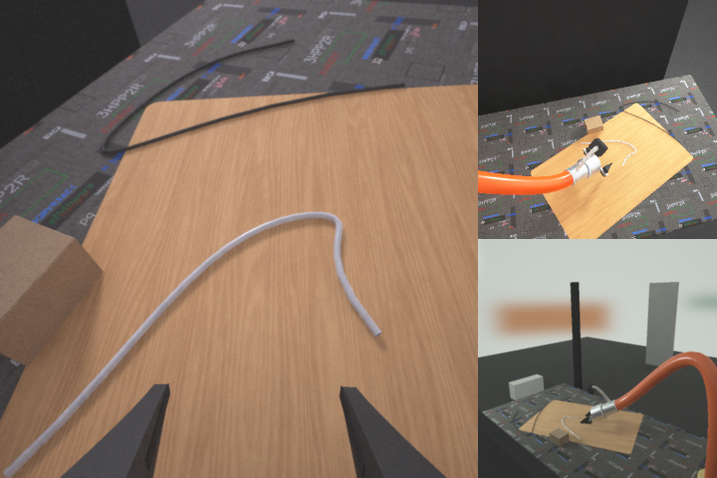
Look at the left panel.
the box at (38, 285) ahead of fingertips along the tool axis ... 5.0 cm
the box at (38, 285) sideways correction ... left by 11.5 cm
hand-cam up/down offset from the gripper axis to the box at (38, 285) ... up by 1.5 cm
